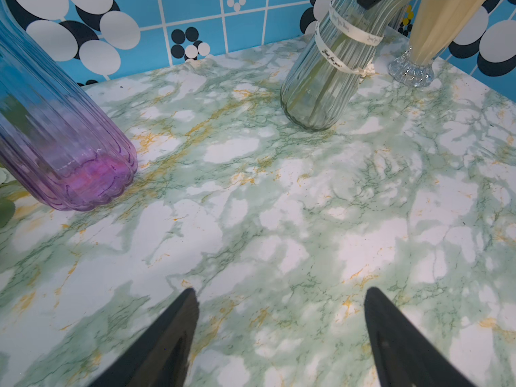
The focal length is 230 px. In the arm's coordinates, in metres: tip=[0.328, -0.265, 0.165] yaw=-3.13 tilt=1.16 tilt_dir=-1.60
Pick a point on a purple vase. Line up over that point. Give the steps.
Purple vase: at (27, 110)
Spot straight below the gripper: (264, 338)
Offset right in the picture: about -0.207 m
Offset up in the picture: about 0.137 m
Picture right, in the arm's axes = (cos(yaw), sin(yaw)) = (cos(-3.13), sin(-3.13)) = (-1.000, -0.012)
Picture up, in the arm's axes = (-sin(yaw), cos(yaw)) = (0.012, -1.000)
Move = offset right * picture right + offset up * picture up = -0.207 * (-1.000, -0.012) + 0.137 * (0.012, -1.000) = (0.209, -0.135) m
New position = tip + move = (0.328, -0.265) + (0.209, -0.135) = (0.537, -0.400) m
Length of the move = sqrt(0.209^2 + (-0.135)^2) = 0.249 m
Lined up to begin with (within 0.02 m)? 0.249 >= 0.02, so no
